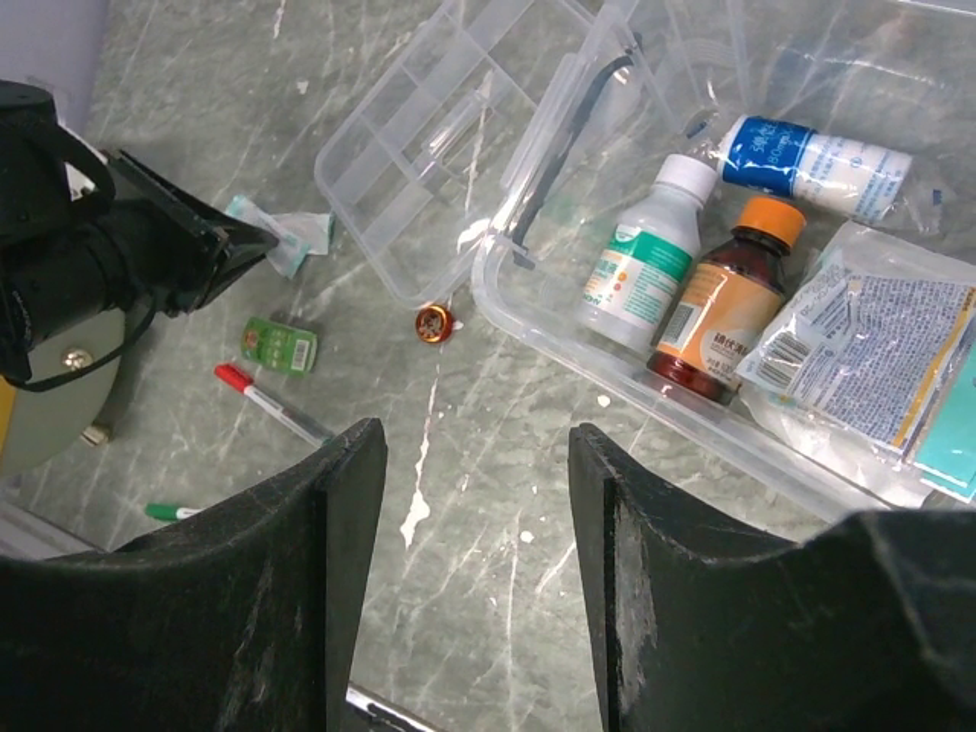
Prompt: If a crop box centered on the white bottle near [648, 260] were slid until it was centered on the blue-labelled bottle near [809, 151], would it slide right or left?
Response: Right.

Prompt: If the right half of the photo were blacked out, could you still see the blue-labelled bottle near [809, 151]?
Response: No.

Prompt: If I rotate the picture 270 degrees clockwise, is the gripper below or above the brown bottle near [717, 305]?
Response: Below.

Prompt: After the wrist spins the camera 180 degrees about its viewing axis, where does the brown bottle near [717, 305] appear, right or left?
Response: Left.

